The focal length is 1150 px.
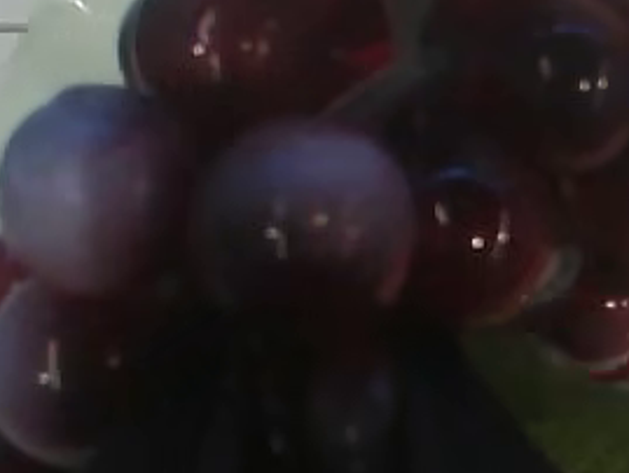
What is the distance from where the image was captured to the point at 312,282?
10.1 centimetres

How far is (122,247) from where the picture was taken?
0.110m

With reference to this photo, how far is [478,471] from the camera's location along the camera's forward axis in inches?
3.41

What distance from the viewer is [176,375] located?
10.2 centimetres

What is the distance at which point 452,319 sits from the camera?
0.378 ft

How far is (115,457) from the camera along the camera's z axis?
0.290ft

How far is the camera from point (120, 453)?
0.089 meters

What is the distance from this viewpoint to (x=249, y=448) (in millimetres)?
100

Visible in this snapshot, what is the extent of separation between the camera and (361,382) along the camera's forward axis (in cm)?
10.1
